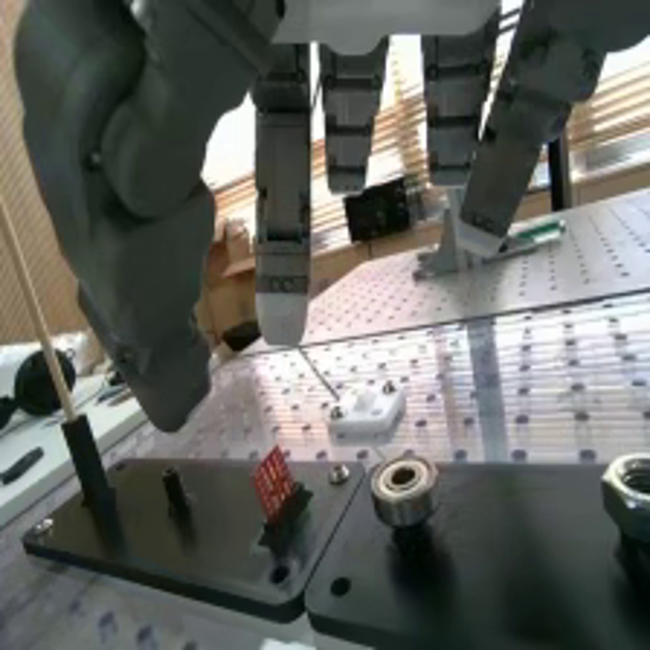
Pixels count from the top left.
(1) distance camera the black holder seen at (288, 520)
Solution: Roughly 6.6 inches.
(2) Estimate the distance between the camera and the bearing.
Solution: About 5.3 inches.
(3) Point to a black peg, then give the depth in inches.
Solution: (175, 488), 8.0 inches
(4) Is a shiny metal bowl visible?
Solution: No
